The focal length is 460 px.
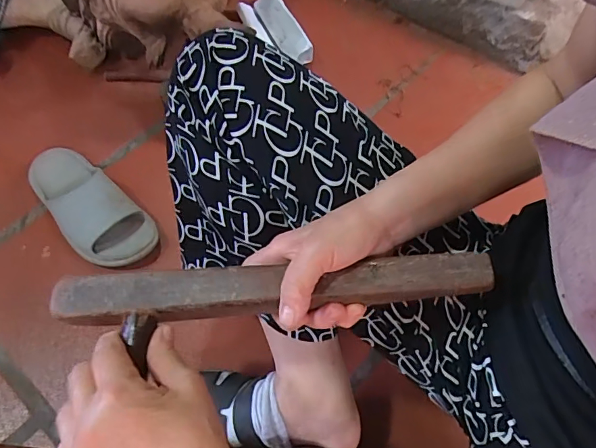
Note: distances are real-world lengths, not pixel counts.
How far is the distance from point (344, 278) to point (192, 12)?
487 millimetres

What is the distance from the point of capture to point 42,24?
0.830 metres

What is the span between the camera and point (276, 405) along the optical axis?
46.8 cm

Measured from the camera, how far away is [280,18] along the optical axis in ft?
2.960

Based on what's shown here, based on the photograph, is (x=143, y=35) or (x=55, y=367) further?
(x=143, y=35)

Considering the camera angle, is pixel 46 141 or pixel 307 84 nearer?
pixel 307 84

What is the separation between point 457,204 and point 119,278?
26.8 centimetres

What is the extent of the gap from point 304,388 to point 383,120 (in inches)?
20.73

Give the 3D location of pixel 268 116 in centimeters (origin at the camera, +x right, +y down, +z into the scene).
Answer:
(-2.4, -8.8, 37.3)

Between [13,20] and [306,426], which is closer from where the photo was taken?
[306,426]

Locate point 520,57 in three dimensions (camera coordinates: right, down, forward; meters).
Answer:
(0.429, -0.321, 0.878)

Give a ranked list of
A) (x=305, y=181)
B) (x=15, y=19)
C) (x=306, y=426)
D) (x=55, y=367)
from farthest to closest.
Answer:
1. (x=15, y=19)
2. (x=55, y=367)
3. (x=306, y=426)
4. (x=305, y=181)

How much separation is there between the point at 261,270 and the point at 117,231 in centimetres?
38.1

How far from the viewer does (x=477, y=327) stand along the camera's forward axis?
376 mm

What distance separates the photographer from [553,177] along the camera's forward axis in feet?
0.757

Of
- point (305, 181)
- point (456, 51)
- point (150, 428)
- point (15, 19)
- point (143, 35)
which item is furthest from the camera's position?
point (456, 51)

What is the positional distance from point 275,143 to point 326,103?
0.207 feet

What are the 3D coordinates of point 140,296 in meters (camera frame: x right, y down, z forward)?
(-0.118, 0.054, 0.339)

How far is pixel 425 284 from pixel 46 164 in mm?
607

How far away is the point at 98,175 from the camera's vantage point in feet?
2.146

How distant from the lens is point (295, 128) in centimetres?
37.6

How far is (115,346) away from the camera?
28.9 centimetres

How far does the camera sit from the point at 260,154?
0.377m
